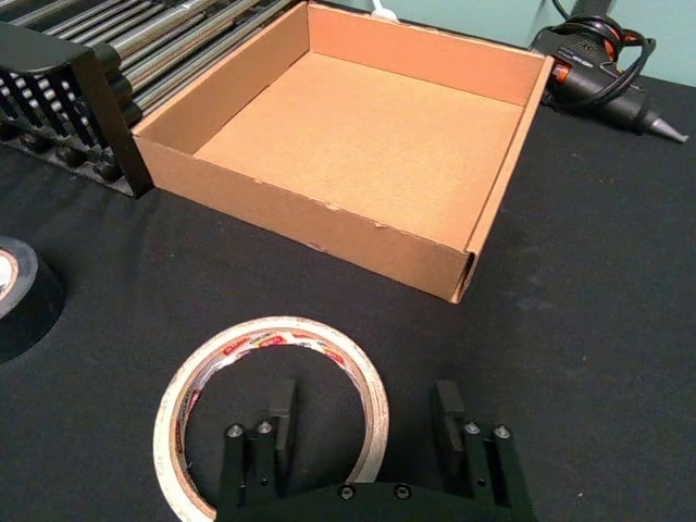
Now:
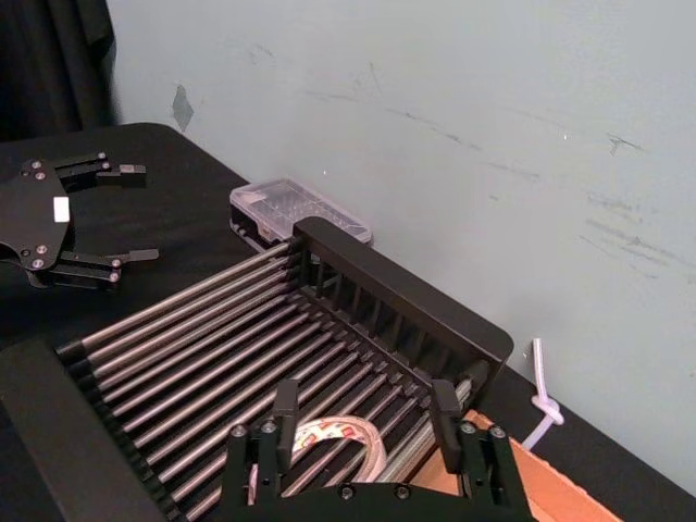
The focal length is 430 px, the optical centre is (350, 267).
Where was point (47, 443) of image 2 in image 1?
out of view
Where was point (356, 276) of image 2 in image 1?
out of view
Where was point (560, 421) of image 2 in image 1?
[395, 20]
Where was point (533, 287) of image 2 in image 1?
out of view
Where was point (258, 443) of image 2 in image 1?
on the gripper
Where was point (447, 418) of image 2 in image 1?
on the gripper
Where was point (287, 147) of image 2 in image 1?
out of view
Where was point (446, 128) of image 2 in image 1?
out of view
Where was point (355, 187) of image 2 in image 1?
out of view
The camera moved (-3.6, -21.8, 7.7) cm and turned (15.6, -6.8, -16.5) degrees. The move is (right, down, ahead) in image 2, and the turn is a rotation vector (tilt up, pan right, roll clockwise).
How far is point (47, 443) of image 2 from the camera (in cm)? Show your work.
Same point in image 1: out of view, so can't triangulate
Estimated depth ≈ 21.1 cm
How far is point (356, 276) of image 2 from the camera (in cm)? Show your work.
Same point in image 1: out of view, so can't triangulate
Estimated depth ≈ 36.0 cm
